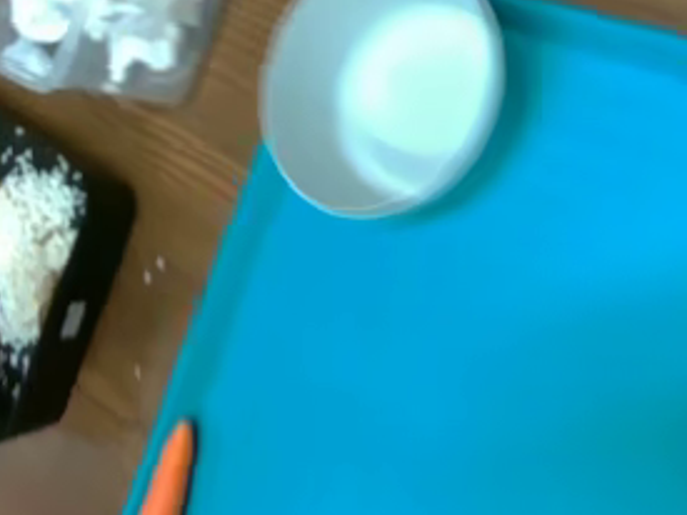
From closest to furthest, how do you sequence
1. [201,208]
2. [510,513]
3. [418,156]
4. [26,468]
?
[510,513]
[418,156]
[201,208]
[26,468]

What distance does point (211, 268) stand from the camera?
0.44m

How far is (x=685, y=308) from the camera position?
31.6 cm

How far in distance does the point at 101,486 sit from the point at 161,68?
252mm

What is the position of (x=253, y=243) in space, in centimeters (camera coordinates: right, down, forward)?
(-4.8, -0.8, 43.8)

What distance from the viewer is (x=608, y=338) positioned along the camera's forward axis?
332 mm

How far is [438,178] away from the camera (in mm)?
352

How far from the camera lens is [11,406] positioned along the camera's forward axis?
49.9cm

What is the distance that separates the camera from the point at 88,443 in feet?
1.67

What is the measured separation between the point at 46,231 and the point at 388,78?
27.0 centimetres

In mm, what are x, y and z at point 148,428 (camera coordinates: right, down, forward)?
(-113, 99, 481)

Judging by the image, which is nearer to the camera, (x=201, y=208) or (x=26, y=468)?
(x=201, y=208)

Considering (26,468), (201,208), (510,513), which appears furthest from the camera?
(26,468)

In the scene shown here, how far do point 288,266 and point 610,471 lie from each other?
0.19m

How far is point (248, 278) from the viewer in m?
0.44

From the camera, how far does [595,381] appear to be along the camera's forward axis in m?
0.33

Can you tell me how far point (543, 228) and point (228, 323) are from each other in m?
0.18

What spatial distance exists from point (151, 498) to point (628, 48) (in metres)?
0.33

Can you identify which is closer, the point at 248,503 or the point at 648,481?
the point at 648,481

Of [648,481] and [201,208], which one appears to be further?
[201,208]

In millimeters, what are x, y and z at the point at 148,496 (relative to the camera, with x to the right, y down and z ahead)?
(-105, 128, 448)

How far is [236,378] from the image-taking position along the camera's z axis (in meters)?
0.44

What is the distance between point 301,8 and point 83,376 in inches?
10.96
